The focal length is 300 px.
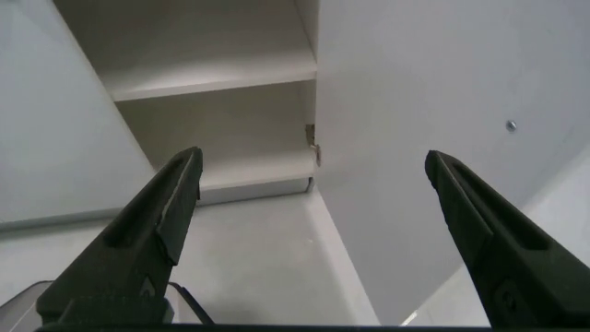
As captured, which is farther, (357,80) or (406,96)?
(357,80)

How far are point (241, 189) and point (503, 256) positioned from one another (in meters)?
0.745

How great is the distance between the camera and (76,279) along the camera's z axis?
0.065 m

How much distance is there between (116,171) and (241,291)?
1.266 ft

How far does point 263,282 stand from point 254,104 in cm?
49.1

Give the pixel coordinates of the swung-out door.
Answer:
[442,101]

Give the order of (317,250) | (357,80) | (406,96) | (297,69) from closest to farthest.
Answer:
(406,96) → (357,80) → (297,69) → (317,250)

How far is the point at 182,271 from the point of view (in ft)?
2.355

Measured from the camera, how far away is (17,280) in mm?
744

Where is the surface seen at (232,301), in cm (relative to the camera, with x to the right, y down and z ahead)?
(-13.7, 31.0, 67.6)

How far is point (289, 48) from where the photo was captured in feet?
1.987

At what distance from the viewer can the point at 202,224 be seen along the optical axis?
0.795m

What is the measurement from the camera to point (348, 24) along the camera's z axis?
0.391 meters

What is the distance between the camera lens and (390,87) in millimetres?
328

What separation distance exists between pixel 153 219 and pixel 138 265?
15mm

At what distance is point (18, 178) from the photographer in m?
0.635

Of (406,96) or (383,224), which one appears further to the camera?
(383,224)

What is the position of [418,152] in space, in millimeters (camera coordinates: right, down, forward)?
(125, -11, 301)
